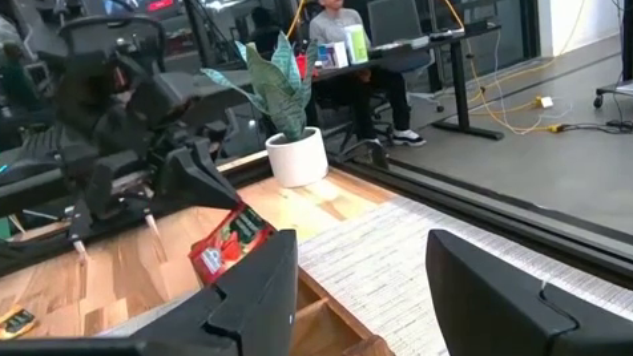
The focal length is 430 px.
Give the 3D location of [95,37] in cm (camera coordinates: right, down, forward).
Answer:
(-19.5, -12.4, 38.2)

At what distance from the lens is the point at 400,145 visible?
11.051ft

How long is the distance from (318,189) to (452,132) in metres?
2.938

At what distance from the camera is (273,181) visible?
76.9cm

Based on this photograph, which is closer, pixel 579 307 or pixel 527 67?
pixel 579 307

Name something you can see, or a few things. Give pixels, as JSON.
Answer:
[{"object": "person", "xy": [334, 12]}]

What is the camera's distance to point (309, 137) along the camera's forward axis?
703mm

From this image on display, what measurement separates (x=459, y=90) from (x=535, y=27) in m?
1.975

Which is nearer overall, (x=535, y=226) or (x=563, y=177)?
(x=535, y=226)

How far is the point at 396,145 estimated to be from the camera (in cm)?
339.1

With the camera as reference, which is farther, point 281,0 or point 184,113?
point 281,0

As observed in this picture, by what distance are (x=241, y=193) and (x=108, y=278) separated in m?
0.252

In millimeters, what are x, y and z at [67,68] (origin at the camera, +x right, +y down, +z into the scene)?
(-210, -93, 367)

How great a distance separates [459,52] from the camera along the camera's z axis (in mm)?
3016

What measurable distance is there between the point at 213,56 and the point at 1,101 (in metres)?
2.565

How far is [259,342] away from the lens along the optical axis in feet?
0.230

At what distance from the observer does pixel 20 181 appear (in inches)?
35.84

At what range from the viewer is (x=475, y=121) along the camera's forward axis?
339.7 cm
